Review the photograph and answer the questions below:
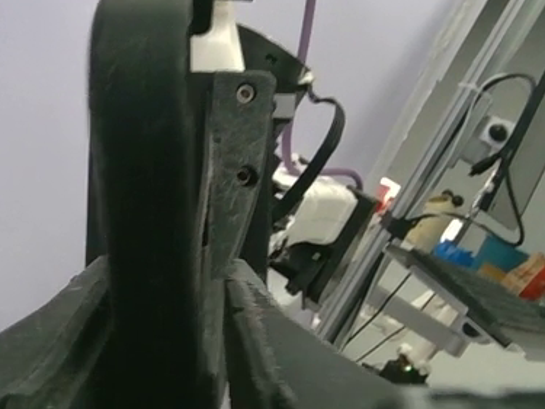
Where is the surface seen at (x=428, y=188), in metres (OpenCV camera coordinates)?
(0.202, -0.022, 0.865)

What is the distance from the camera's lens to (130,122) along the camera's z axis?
0.262 ft

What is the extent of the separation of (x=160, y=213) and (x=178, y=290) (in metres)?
0.013

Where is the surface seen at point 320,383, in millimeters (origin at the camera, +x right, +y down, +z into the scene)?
(6, 22, 78)

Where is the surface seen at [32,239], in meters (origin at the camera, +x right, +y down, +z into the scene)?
(-0.314, 0.046, 0.794)

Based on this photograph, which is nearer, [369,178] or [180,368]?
[180,368]

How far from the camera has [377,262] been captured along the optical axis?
86.0 cm

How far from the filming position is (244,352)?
9.1 centimetres

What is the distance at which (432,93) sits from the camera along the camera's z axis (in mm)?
980

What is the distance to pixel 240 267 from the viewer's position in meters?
0.133

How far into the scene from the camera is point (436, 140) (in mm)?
866

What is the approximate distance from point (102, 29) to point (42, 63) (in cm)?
72.5

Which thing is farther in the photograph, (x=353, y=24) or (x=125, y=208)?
(x=353, y=24)

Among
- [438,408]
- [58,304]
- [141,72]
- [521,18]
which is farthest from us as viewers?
[521,18]

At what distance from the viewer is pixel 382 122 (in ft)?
3.059

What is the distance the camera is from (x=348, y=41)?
88.2 centimetres

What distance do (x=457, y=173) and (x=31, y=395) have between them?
867 mm

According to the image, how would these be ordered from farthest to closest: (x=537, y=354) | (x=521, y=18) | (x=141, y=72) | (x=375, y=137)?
1. (x=375, y=137)
2. (x=521, y=18)
3. (x=537, y=354)
4. (x=141, y=72)

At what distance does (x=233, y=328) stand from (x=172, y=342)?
1.3cm

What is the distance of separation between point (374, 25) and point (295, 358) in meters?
0.853

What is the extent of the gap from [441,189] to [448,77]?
0.704 ft

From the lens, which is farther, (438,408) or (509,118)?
(509,118)

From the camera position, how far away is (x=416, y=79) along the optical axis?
928mm
